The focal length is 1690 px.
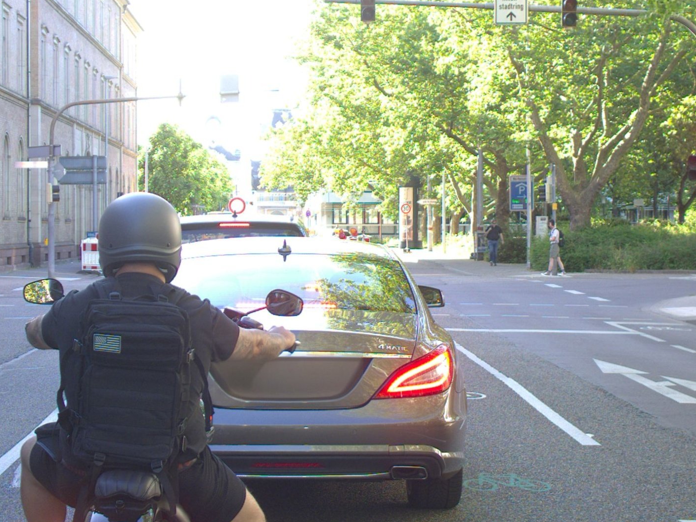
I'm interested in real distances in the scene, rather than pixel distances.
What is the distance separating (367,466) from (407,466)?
0.81ft

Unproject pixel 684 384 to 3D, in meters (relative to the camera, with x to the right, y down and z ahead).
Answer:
(3.30, 1.21, 16.74)

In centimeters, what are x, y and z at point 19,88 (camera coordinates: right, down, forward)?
(-1063, -556, 5448)

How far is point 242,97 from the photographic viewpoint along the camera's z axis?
5181cm

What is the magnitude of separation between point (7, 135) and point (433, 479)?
154 feet

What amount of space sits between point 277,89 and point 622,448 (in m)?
40.6

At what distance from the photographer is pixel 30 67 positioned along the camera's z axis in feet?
189

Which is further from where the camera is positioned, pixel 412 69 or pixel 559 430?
pixel 412 69

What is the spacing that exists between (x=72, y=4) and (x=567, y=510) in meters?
58.2

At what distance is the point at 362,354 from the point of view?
26.4 feet

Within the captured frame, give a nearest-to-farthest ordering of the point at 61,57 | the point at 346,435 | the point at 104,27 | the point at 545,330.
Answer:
the point at 346,435
the point at 545,330
the point at 61,57
the point at 104,27

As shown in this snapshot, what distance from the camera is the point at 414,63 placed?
70090mm

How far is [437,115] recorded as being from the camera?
235 feet

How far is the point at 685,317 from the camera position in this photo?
29.5 metres

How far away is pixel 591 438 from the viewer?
1222cm

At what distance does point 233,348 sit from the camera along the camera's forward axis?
201 inches

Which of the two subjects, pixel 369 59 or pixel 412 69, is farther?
pixel 369 59

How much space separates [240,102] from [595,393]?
122 feet

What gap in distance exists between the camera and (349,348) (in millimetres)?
8026

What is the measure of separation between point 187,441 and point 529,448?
7.11 metres

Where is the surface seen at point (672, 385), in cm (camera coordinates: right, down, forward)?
(316, 120, 1661)

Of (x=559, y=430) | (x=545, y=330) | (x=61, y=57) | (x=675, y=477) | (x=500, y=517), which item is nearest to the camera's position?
(x=500, y=517)

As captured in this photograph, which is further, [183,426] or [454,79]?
[454,79]
